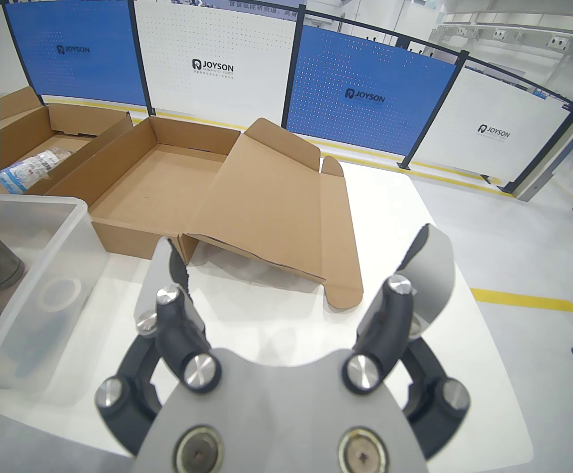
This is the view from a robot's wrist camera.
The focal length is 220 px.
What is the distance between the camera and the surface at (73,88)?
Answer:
2.20 metres.
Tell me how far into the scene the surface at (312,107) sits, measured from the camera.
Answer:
2.22 metres.
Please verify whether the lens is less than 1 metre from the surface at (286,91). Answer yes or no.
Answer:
No.
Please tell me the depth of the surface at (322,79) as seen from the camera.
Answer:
2.03 metres.
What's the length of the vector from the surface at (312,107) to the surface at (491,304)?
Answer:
2.22 metres.
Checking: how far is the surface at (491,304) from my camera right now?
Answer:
1.25 metres.
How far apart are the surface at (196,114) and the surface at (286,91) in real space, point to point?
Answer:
1.04 metres.
